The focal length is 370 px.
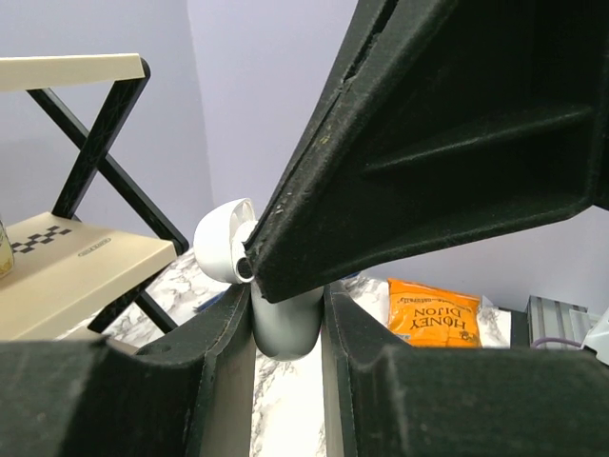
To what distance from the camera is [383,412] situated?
0.133ft

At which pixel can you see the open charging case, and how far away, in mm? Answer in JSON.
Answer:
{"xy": [286, 328], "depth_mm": 109}

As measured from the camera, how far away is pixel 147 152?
2.498 ft

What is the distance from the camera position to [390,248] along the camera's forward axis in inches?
3.56

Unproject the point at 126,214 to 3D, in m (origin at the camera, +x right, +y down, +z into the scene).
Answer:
(-0.364, -0.037, 0.746)

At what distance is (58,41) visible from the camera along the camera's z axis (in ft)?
1.882

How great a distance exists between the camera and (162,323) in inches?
21.71

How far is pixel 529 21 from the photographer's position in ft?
0.240

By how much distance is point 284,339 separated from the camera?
0.361ft

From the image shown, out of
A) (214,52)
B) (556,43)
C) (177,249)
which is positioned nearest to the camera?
(556,43)

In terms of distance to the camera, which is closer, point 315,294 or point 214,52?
point 315,294

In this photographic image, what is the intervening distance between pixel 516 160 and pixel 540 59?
0.022 meters

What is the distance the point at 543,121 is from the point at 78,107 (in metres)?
0.720

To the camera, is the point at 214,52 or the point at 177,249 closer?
the point at 177,249

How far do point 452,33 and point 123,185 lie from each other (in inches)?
18.43

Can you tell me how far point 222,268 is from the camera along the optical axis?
104mm

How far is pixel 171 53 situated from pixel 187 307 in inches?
20.27

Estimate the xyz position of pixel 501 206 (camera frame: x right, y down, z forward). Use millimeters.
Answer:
(48, -7, 91)
